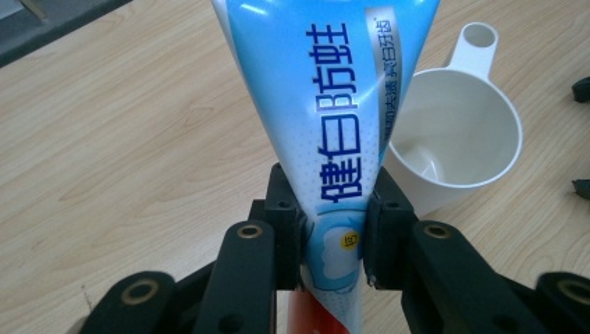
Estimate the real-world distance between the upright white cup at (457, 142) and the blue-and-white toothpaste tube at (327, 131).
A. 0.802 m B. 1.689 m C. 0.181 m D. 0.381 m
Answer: C
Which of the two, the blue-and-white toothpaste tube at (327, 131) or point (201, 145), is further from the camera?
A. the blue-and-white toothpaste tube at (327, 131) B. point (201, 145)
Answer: B
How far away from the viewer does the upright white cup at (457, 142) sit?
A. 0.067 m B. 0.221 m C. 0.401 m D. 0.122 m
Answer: B
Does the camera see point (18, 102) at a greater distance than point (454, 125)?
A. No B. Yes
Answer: B
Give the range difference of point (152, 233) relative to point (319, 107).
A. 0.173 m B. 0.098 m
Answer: A
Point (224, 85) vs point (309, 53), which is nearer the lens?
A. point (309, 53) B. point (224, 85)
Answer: A
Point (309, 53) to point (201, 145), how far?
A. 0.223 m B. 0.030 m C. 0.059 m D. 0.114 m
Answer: A
